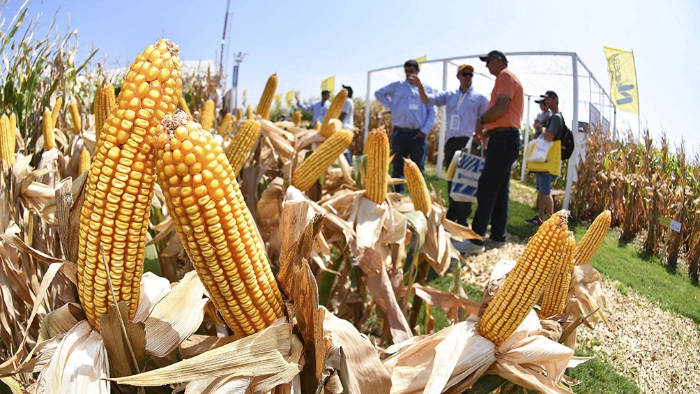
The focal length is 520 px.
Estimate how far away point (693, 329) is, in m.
1.830
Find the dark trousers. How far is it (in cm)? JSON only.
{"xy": [496, 183], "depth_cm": 422.2}
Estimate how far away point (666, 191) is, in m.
2.001
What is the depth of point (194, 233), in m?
1.483
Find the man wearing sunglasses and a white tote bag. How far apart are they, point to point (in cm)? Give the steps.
Man wearing sunglasses: at (496, 153), depth ≈ 426.5 cm
White tote bag: at (466, 173), depth ≈ 466.1 cm
Gap in the image plane ≈ 22.2 cm
Depth gap = 466.1 - 426.5 = 39.6 cm
Distance = sqrt(gap in the image plane^2 + depth gap^2) = sqrt(22.2^2 + 39.6^2) = 45.4 cm
